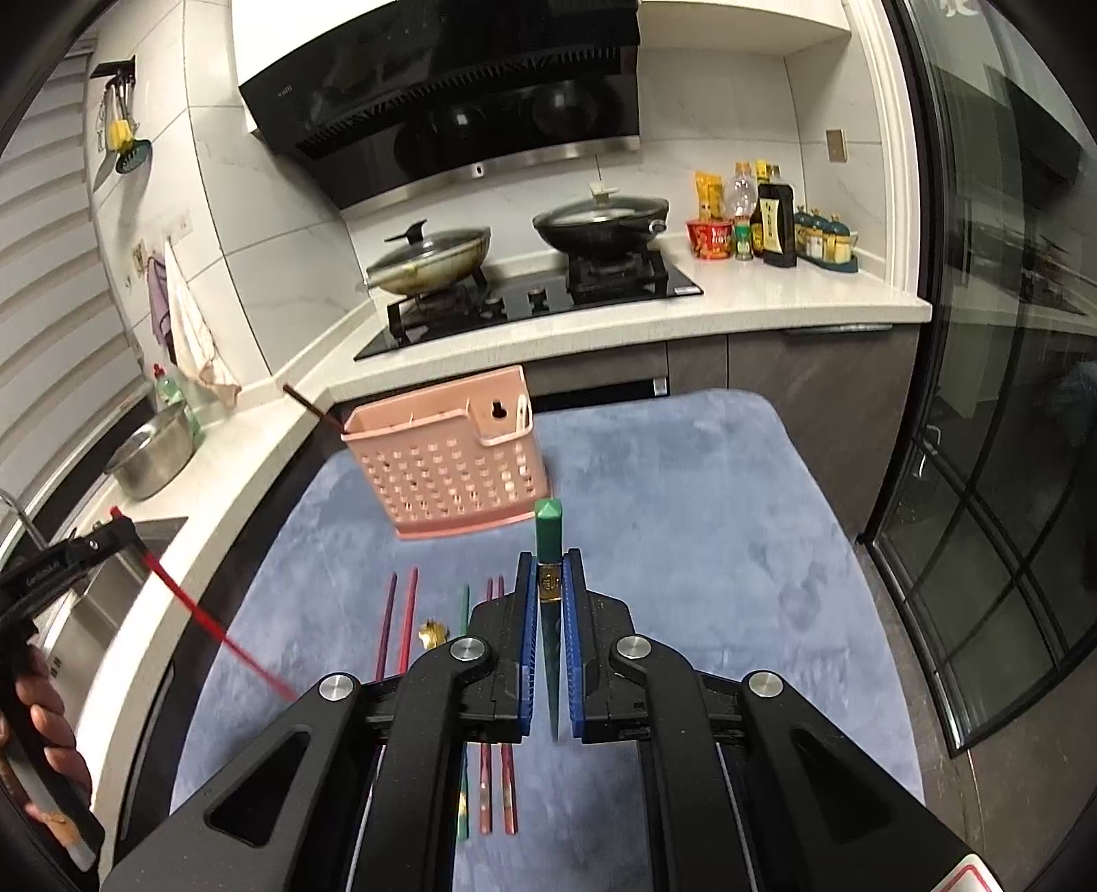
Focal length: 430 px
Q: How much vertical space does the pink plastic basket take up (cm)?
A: around 14.4cm
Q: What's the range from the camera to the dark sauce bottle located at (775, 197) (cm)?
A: around 75.9cm
